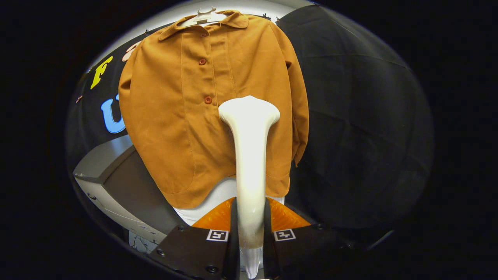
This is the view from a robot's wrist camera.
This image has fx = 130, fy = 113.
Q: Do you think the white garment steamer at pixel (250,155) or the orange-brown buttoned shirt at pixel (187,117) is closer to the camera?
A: Of the two, the white garment steamer at pixel (250,155) and the orange-brown buttoned shirt at pixel (187,117), the one nearest the camera is the white garment steamer.
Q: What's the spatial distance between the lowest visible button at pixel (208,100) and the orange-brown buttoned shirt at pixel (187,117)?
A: The lowest visible button at pixel (208,100) and the orange-brown buttoned shirt at pixel (187,117) are 5.6cm apart.
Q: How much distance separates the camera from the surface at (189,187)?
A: The surface at (189,187) lies at roughly 26.2cm from the camera.
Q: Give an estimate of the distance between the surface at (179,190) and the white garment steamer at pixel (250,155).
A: The distance separating the surface at (179,190) and the white garment steamer at pixel (250,155) is roughly 23.9cm.
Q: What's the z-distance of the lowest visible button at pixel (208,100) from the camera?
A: Along the camera's viewing axis, the lowest visible button at pixel (208,100) is 22.5cm out.
